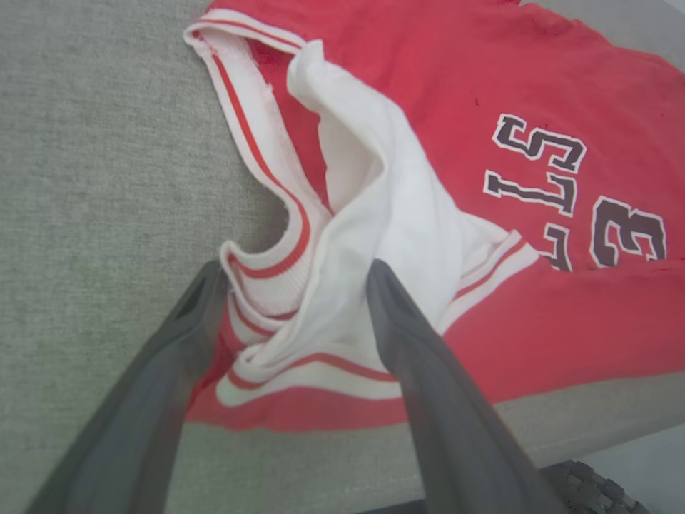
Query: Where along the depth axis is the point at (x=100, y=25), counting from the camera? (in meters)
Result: 0.128 meters
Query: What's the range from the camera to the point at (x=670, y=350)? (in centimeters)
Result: 22.3 centimeters
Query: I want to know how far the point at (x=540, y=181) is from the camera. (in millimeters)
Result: 208 millimeters
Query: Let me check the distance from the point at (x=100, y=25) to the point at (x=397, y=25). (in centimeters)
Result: 14.3 centimeters
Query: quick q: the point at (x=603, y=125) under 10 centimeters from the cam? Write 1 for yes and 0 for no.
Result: 0
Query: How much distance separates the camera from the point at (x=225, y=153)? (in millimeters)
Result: 138 millimeters
